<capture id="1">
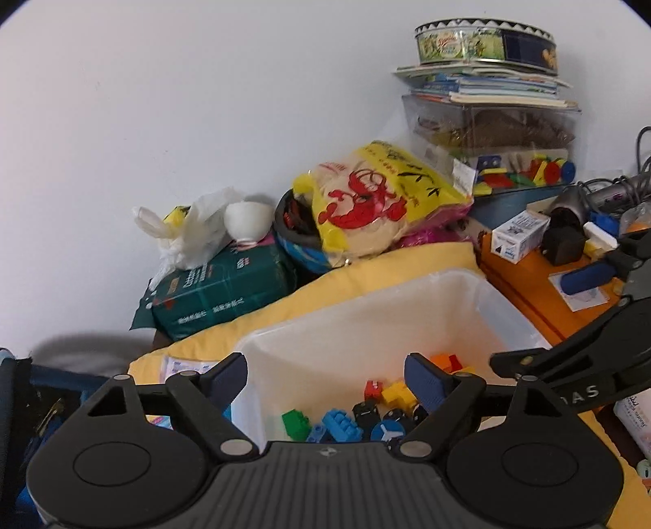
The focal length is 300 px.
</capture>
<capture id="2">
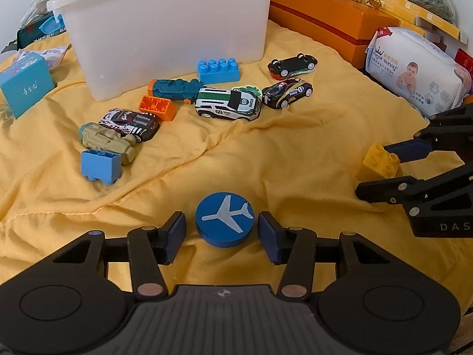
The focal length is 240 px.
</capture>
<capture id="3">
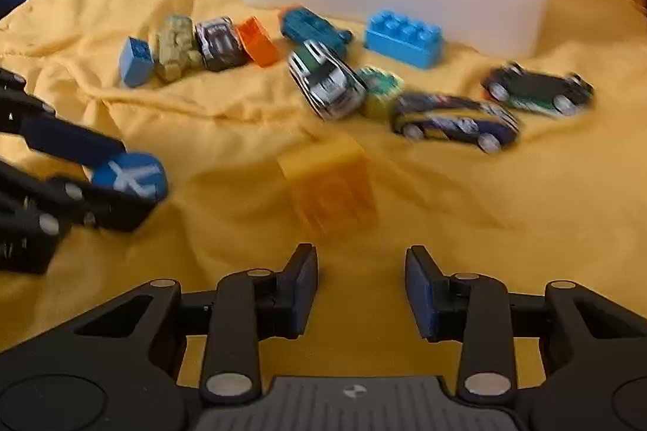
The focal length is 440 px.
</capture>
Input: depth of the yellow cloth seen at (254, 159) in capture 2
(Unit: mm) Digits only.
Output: 185
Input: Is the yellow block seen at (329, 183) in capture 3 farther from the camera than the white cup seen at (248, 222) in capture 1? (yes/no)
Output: No
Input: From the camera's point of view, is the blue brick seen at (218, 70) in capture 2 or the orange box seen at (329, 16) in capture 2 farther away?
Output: orange box
